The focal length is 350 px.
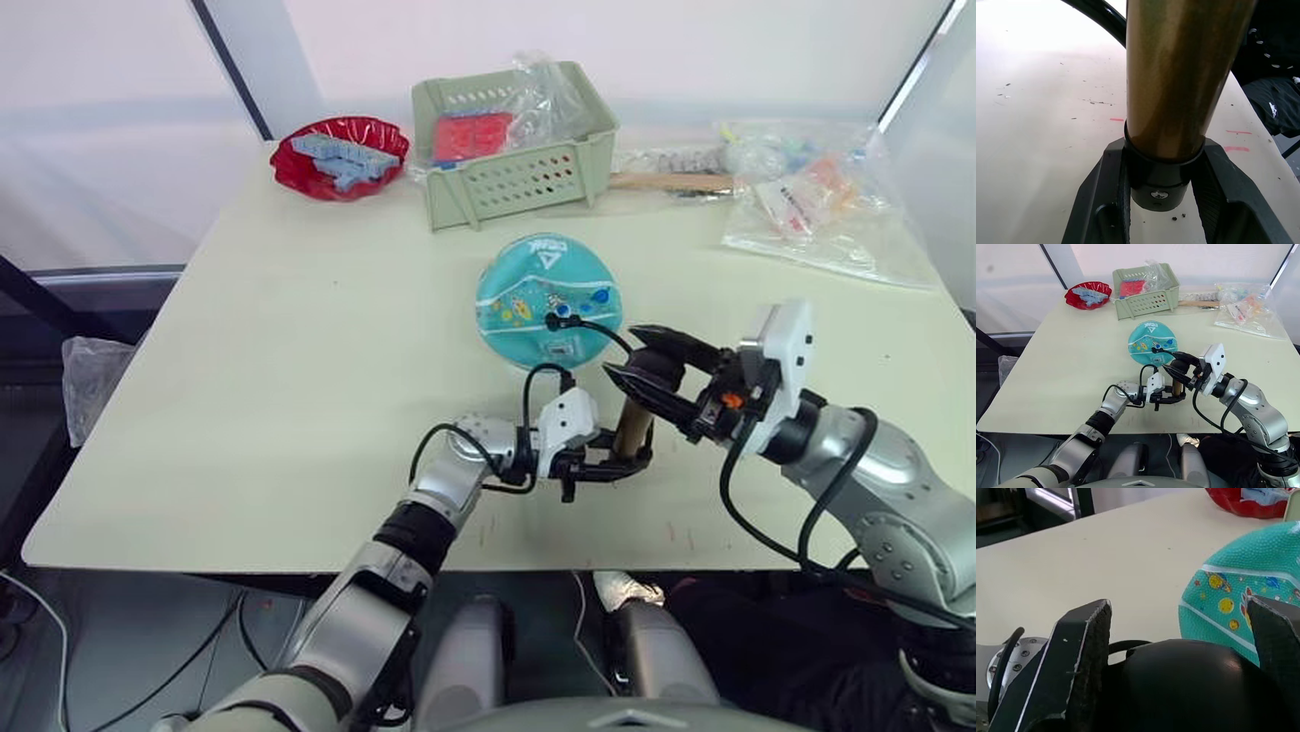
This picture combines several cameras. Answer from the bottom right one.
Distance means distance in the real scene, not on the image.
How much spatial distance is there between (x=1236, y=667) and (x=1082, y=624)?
0.118ft

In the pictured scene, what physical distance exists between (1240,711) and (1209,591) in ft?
0.711

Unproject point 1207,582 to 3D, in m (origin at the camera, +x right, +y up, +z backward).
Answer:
(0.056, 0.023, -0.278)

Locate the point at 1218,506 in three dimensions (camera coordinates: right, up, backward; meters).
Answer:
(0.171, 0.220, -0.721)

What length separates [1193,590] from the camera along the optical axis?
0.927ft

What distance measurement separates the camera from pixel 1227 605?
0.908 ft

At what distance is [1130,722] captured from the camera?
70 millimetres

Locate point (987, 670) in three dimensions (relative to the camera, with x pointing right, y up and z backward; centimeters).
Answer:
(-10.0, -4.0, -23.4)

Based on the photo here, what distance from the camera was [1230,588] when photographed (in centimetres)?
27.5

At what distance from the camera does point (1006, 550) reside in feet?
2.145

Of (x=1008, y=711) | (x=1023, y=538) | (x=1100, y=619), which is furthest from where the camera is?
(x=1023, y=538)

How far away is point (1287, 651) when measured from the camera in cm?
7.3

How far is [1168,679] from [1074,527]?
68.4cm

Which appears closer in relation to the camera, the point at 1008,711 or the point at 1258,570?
the point at 1008,711

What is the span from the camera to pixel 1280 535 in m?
0.246

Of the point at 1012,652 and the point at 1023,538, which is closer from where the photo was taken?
the point at 1012,652

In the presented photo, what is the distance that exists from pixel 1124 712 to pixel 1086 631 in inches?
0.73

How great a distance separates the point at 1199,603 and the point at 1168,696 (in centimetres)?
21.6

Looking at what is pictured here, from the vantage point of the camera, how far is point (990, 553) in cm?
64.4

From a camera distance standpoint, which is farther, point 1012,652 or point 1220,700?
point 1012,652

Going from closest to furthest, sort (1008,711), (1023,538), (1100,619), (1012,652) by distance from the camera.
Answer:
(1008,711), (1100,619), (1012,652), (1023,538)

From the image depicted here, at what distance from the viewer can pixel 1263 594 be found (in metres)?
0.267

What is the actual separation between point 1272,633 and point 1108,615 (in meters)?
0.042
